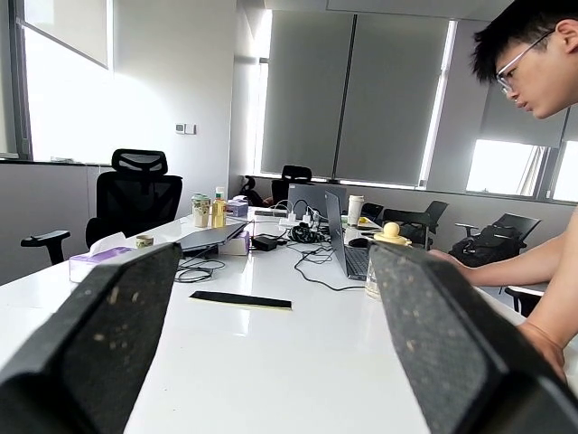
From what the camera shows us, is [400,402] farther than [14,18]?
No

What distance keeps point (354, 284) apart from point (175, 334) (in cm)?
47.1

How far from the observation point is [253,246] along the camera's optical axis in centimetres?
99.3

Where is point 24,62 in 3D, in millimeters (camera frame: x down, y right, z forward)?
(-940, -1415, 1479)

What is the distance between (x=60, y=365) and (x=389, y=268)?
8.3cm

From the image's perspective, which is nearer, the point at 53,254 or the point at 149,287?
the point at 149,287

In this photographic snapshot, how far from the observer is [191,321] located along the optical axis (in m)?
0.503

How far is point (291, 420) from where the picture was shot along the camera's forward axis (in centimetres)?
32.0

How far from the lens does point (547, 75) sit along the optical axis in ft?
1.620

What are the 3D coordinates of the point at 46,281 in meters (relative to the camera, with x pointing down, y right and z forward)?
(0.109, -0.517, 0.606)

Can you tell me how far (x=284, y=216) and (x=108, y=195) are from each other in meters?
1.027

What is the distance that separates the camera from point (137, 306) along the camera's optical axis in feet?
0.242

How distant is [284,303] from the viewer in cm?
60.3

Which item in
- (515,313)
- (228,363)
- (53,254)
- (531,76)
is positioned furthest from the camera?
(53,254)

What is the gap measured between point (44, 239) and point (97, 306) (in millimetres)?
1510

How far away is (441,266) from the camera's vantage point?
0.070m

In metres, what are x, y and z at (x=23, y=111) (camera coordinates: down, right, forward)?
(-0.679, -1.440, 1.517)

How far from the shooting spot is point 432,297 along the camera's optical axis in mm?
65

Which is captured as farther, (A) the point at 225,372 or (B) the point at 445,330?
(A) the point at 225,372

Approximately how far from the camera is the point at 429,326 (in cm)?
6.7

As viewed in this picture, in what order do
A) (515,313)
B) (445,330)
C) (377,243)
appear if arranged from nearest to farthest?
1. (445,330)
2. (377,243)
3. (515,313)

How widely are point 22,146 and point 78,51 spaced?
786 mm

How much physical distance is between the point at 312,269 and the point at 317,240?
0.335 metres
